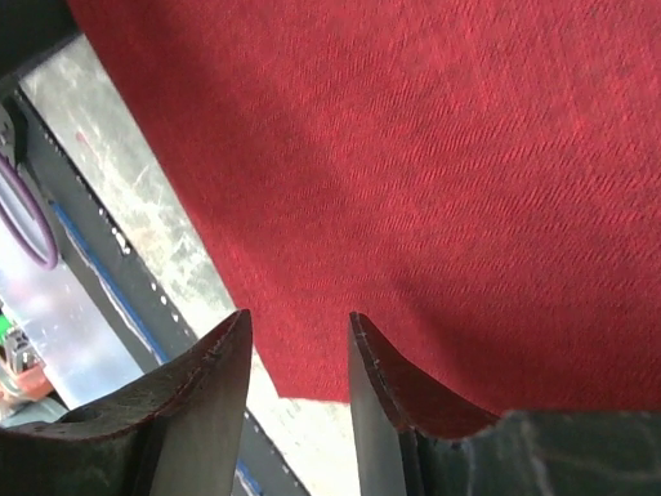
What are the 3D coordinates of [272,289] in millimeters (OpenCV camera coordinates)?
(-25, 18, 219)

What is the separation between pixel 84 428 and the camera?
65mm

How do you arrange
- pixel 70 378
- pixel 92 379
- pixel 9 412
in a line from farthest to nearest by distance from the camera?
pixel 9 412, pixel 70 378, pixel 92 379

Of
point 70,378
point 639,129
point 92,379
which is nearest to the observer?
point 639,129

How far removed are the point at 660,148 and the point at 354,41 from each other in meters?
0.079

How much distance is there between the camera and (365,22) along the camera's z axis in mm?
136

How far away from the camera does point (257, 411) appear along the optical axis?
30.5 cm

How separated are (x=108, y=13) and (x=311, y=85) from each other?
104mm

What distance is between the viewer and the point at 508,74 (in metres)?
0.119

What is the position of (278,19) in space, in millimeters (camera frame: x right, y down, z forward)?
(-16, -69, 154)

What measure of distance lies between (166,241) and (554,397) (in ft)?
0.712

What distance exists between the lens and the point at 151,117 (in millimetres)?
220

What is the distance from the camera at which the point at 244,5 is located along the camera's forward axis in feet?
0.528

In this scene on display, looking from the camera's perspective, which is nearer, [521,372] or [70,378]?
[521,372]

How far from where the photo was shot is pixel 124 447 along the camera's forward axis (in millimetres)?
55

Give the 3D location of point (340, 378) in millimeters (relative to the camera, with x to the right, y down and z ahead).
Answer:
(4, 56, 215)

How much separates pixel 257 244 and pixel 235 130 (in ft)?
0.160

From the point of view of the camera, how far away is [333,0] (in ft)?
0.457

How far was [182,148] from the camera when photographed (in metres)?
0.217

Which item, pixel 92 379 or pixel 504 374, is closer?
pixel 504 374

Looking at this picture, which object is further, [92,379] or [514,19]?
[92,379]

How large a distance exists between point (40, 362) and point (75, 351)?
286 mm
